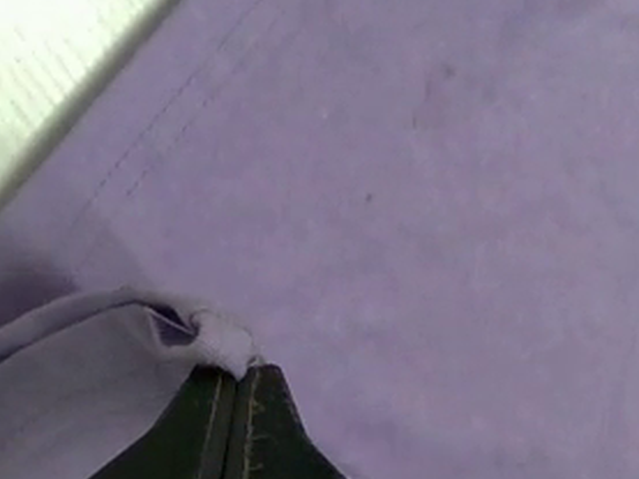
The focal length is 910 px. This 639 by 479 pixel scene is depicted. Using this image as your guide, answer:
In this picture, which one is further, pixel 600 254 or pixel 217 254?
pixel 600 254

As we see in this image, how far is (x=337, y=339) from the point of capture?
0.231m

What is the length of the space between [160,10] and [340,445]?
12.5cm

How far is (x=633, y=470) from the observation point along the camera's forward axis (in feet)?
1.155

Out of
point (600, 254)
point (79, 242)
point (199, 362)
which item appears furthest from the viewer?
point (600, 254)

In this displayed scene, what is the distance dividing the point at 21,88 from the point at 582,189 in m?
0.178

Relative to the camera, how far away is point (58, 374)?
0.560 ft

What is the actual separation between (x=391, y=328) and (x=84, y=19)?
0.118 m

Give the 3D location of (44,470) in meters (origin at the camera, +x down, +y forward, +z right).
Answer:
(0.045, 0.170, -0.053)

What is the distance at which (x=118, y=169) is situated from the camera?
0.588ft

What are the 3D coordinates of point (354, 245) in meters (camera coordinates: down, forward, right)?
(0.002, 0.226, 0.008)

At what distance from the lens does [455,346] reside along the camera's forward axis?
0.858 feet

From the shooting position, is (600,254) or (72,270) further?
(600,254)

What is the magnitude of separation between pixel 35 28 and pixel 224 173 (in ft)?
0.170

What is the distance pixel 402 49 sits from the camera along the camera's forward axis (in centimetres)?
21.8

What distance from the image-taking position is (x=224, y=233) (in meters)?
0.200

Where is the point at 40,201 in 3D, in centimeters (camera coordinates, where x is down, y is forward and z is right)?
(-0.7, 17.0, -5.3)

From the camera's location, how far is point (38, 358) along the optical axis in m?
0.171

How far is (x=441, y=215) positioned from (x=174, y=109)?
0.088 meters

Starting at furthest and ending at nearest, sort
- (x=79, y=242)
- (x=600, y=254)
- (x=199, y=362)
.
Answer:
1. (x=600, y=254)
2. (x=79, y=242)
3. (x=199, y=362)

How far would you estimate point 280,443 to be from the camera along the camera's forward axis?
104mm

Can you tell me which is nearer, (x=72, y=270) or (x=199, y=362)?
(x=199, y=362)
